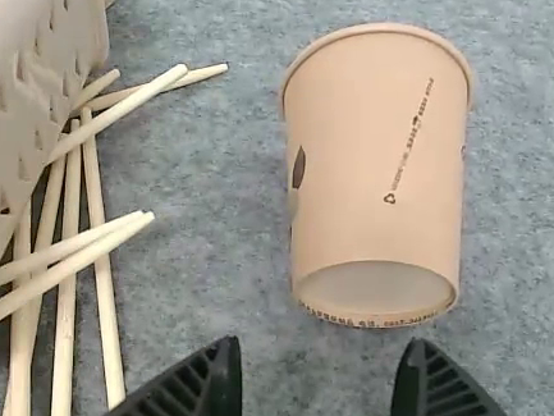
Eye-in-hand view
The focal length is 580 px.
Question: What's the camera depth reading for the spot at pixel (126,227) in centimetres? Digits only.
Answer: 19.3

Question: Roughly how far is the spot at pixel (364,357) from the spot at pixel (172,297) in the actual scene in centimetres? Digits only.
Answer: 7.0

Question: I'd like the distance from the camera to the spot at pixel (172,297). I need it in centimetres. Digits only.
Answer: 20.1

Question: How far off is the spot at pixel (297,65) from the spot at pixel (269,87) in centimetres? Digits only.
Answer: 6.8

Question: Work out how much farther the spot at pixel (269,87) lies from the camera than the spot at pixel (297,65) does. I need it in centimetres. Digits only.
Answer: 6.7

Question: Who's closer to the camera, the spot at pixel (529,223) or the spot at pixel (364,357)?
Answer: spot at pixel (364,357)

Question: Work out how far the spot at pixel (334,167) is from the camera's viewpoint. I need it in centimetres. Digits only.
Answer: 17.5

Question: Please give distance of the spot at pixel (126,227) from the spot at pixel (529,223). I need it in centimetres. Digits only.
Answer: 15.8

